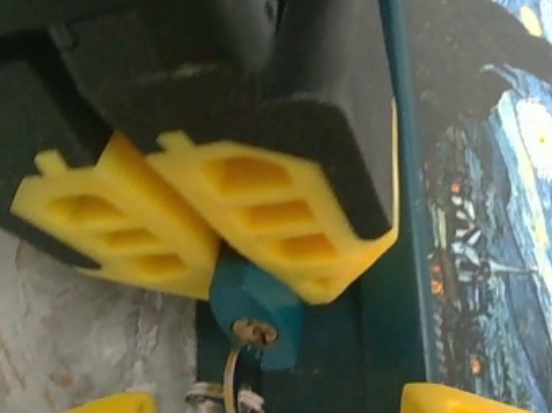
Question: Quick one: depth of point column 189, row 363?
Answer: 169 millimeters

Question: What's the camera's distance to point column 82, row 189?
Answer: 84 millimeters

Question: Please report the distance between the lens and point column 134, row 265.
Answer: 109 millimeters

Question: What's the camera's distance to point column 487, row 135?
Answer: 150 millimeters

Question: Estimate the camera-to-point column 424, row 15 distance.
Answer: 143 millimeters

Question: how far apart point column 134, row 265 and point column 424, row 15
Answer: 86 millimeters

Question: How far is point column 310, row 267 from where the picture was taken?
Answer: 101 millimeters

